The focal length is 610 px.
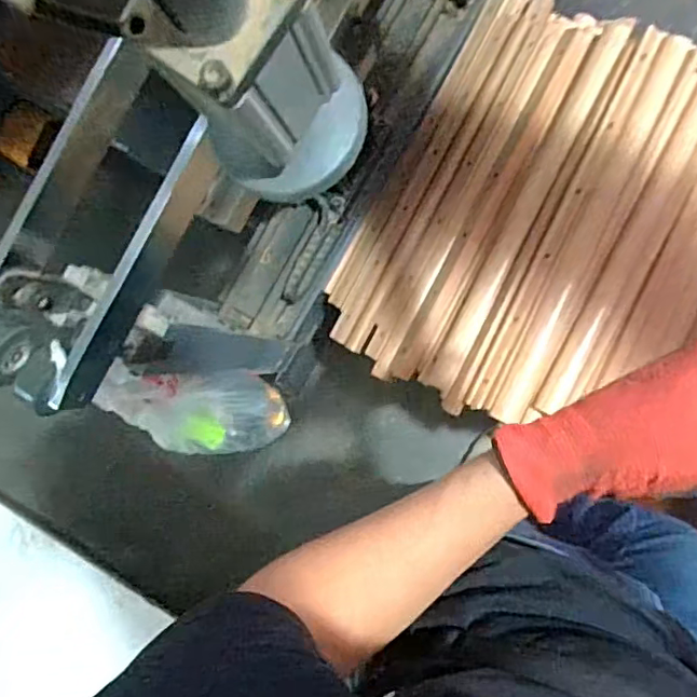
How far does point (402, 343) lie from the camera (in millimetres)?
917

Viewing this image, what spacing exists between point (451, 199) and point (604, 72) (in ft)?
0.84

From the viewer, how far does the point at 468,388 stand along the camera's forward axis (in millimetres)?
866

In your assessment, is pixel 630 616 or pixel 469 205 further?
pixel 469 205

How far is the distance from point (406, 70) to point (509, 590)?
739 millimetres

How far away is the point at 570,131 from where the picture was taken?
0.84 meters

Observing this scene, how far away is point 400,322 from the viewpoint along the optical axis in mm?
926

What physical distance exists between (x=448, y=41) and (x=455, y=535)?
80.8cm

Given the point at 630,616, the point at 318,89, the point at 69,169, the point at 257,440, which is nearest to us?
the point at 318,89

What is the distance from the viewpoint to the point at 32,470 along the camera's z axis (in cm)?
133.5

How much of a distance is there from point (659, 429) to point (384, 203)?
700 mm

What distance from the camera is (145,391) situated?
0.64m

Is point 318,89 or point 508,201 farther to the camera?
point 508,201

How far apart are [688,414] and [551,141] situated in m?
0.65

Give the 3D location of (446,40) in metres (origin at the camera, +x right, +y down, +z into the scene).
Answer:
(0.145, -0.458, 0.914)

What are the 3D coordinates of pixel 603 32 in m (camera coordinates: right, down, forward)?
(0.355, -0.439, 0.854)

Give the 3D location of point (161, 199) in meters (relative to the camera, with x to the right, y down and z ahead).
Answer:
(-0.144, -0.115, 0.472)

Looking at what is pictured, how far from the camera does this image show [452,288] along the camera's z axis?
89.8cm

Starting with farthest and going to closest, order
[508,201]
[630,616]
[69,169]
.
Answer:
[508,201] → [69,169] → [630,616]

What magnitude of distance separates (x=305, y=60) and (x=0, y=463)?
133.1 cm

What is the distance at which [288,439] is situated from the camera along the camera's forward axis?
1.40m

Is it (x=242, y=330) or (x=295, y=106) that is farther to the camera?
(x=242, y=330)

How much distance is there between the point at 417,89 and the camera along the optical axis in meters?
0.92
